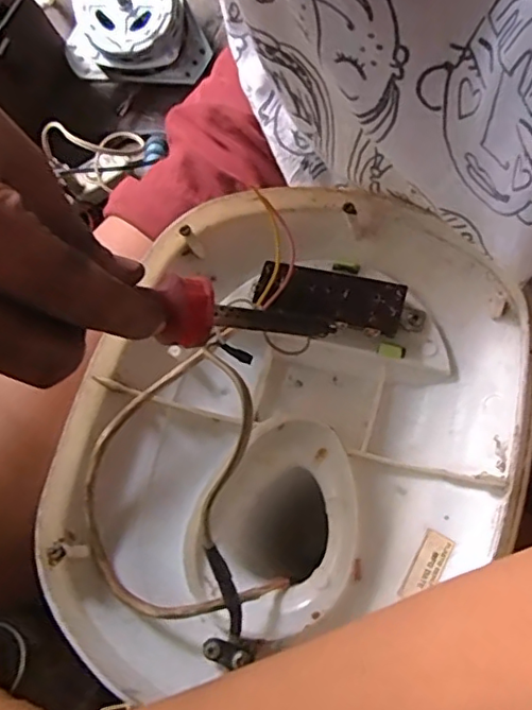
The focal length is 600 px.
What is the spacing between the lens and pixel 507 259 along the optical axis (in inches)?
10.26

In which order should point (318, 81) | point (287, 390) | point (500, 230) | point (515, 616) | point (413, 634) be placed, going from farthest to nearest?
1. point (287, 390)
2. point (318, 81)
3. point (500, 230)
4. point (413, 634)
5. point (515, 616)

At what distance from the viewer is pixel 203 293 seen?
251 mm

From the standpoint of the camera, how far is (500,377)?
0.969 feet

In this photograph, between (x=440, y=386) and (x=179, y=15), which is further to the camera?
(x=179, y=15)

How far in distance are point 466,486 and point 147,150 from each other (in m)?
0.588

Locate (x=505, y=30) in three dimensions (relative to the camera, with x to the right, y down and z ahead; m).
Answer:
(0.083, -0.112, 0.197)

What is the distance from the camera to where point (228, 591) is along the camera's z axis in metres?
0.289

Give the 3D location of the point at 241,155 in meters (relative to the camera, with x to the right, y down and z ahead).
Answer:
(-0.013, -0.128, 0.392)

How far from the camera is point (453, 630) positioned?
0.534 feet

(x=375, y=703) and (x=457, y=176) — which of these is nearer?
(x=375, y=703)

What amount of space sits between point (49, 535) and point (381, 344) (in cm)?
19.1

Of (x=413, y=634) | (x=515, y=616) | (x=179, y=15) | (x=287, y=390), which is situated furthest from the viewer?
(x=179, y=15)

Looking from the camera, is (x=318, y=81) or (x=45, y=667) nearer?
(x=318, y=81)

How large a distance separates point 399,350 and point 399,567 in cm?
11.0

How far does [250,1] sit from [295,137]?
91 mm

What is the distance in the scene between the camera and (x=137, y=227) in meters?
0.381

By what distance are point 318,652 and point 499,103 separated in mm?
202

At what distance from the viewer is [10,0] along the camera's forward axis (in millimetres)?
733

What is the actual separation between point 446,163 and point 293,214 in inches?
4.55

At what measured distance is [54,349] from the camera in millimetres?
202

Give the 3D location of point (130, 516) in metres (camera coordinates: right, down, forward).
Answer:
(-0.070, 0.086, 0.334)

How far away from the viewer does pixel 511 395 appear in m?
0.288
